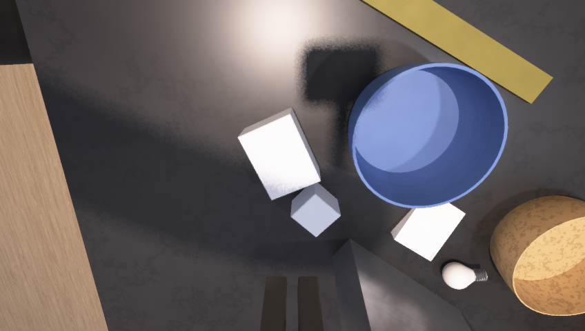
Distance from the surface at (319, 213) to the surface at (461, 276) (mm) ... 157
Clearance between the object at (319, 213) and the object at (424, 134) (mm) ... 39
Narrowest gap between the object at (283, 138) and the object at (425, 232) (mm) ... 99
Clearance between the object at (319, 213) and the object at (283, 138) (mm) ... 9
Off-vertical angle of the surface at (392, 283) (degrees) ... 0
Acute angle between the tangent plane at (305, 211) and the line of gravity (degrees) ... 90
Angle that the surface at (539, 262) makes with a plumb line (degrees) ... 90
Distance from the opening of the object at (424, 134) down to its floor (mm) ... 53
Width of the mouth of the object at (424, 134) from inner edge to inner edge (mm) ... 100
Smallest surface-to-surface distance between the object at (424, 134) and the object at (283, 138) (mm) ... 31
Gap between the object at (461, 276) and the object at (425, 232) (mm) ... 20
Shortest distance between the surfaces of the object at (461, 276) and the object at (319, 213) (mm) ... 132
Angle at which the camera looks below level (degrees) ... 68
